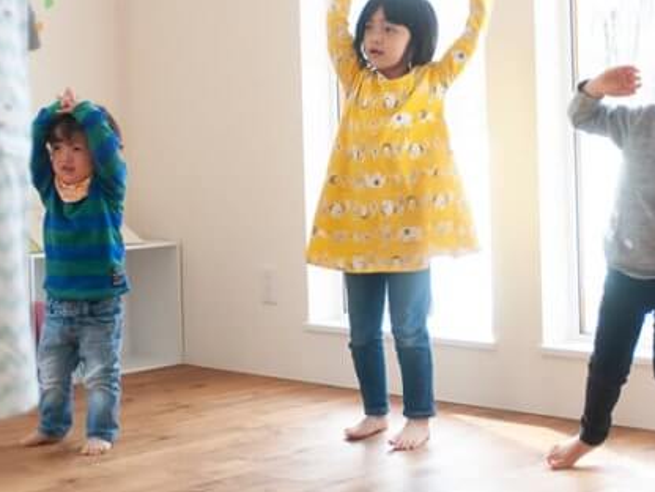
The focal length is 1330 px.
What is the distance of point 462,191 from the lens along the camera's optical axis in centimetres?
339

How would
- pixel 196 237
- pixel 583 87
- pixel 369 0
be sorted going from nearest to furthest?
pixel 583 87, pixel 369 0, pixel 196 237

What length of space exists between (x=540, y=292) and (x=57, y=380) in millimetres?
1264

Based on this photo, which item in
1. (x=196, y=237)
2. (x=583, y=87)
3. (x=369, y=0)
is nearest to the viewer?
(x=583, y=87)

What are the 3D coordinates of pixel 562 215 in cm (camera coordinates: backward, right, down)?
(-361, 64, -8)

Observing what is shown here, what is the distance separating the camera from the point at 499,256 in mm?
3645

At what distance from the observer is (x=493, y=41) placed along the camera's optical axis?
3592mm

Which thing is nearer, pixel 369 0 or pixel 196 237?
pixel 369 0

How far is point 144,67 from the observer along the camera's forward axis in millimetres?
4719

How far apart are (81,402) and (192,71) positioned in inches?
47.1

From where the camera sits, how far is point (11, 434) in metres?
3.56

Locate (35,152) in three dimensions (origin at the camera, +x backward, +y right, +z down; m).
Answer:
(-3.47, -0.75, -0.24)

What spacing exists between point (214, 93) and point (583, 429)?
2.00 metres

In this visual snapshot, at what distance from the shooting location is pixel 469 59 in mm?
3336

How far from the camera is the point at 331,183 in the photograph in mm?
3459

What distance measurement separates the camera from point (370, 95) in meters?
3.40

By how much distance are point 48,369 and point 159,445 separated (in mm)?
332

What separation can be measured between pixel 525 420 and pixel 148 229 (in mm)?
1768

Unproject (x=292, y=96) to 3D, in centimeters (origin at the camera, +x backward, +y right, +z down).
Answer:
(-417, -11, -47)

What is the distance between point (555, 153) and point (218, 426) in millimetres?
1150

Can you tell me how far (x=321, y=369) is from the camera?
13.7 ft

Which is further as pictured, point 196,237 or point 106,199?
point 196,237

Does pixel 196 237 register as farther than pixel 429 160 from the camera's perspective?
Yes
